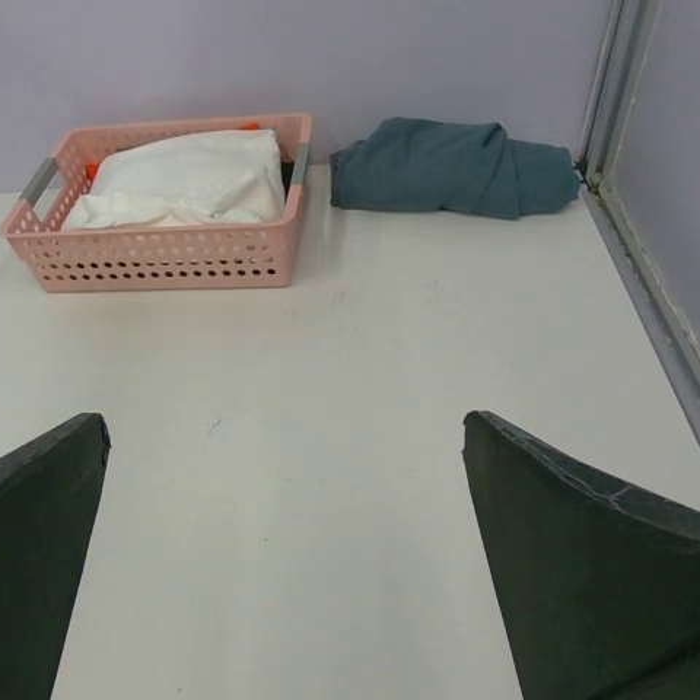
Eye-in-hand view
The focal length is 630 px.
- Depth estimate for the towel at (430, 166), please.
- 658 mm
- I'm curious how long the towel at (430, 166) is.
- 261 mm
